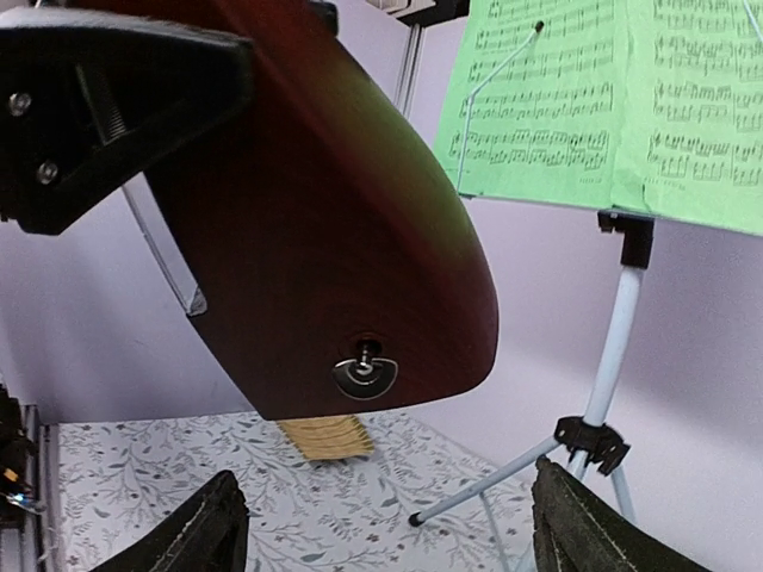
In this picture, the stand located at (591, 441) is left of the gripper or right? Right
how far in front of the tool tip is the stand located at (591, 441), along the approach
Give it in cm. 13.4 centimetres
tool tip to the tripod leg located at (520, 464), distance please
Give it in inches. 12.7 inches
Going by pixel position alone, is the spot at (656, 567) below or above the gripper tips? Below
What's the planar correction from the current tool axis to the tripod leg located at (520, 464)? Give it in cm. Right by 13.4 centimetres / down by 22.6 centimetres
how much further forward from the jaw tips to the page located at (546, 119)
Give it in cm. 27.9 centimetres
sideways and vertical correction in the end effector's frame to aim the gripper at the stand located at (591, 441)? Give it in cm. Right by 16.4 centimetres / down by 14.4 centimetres
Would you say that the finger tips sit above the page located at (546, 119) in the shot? No
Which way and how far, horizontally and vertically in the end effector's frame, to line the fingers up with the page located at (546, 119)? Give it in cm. Right by 14.0 centimetres / up by 8.2 centimetres
